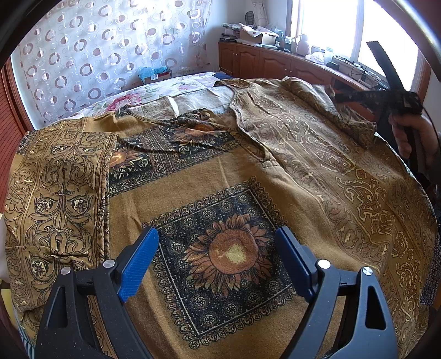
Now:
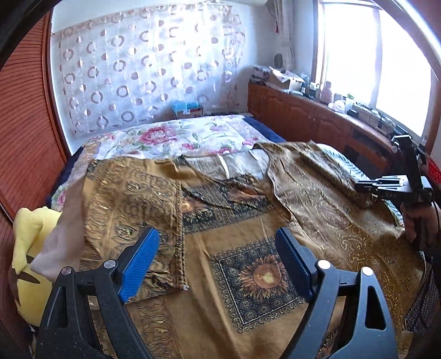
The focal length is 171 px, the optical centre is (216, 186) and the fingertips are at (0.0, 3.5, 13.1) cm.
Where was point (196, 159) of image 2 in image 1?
[141, 106]
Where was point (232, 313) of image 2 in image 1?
[178, 318]
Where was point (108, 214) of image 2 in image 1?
[30, 188]
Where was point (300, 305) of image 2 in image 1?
[294, 298]
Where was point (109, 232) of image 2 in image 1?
[27, 209]
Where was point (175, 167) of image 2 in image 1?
[114, 118]
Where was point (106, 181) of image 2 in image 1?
[33, 151]
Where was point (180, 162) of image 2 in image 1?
[122, 112]
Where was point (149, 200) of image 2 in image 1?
[70, 159]
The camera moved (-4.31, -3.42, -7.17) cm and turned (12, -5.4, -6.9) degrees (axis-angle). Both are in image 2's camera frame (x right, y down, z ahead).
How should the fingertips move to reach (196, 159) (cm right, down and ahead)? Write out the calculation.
Same point in image 1: (141, 106)
Lens distortion: too large to triangulate
Estimated depth ~ 33.3 cm
Right of the camera = (x - centre x) * depth / focal length = (196 - 216) * 33.3 / 171 = -3.9 cm
Down from the camera = (y - centre y) * depth / focal length = (159 - 186) * 33.3 / 171 = -5.3 cm
From the fingertips = (right, down, depth) - fingertips = (-3.9, -5.3, 33.3) - (0.0, 3.5, 13.1) = (-3.9, -8.8, 20.2) cm
Between the fingers? no
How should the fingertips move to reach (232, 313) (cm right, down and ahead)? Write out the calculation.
Same point in image 1: (178, 318)
Lens distortion: too large to triangulate
Estimated depth ~ 13.5 cm
Right of the camera ~ 1.7 cm
Down from the camera ~ 12.7 cm
From the fingertips = (right, down, depth) - fingertips = (1.7, 12.7, 13.5) - (0.0, 3.5, 13.1) = (1.7, 9.2, 0.4) cm
Between the fingers? no
